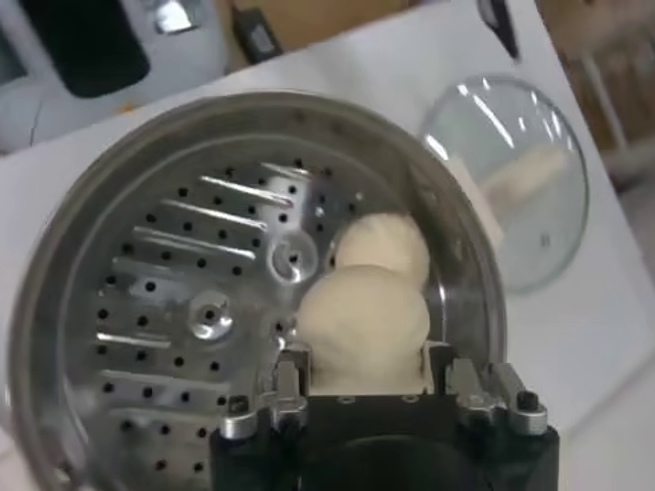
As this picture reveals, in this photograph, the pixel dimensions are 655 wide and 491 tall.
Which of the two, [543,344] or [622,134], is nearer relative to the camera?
[543,344]

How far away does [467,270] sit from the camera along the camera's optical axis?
32.4 centimetres

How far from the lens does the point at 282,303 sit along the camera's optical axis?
0.329 metres

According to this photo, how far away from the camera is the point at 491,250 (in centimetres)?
30.7

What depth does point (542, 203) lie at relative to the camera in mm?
583

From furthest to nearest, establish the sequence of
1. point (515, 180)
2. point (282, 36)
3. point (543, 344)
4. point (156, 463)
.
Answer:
1. point (282, 36)
2. point (543, 344)
3. point (515, 180)
4. point (156, 463)

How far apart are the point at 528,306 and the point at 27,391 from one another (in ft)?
1.809

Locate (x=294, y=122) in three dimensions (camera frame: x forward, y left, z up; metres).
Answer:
(0.315, 0.023, 0.087)

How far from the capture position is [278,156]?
1.110ft

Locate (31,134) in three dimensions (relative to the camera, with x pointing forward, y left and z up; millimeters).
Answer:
(880, 576, 216)

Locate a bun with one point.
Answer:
[364, 324]

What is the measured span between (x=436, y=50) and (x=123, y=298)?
0.486 meters

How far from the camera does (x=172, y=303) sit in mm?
307

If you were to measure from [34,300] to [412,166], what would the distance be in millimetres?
242

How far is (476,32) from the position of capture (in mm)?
592

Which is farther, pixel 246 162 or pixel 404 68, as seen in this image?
pixel 404 68

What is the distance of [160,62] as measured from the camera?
37.29 inches

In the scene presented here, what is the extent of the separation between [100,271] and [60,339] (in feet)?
0.156
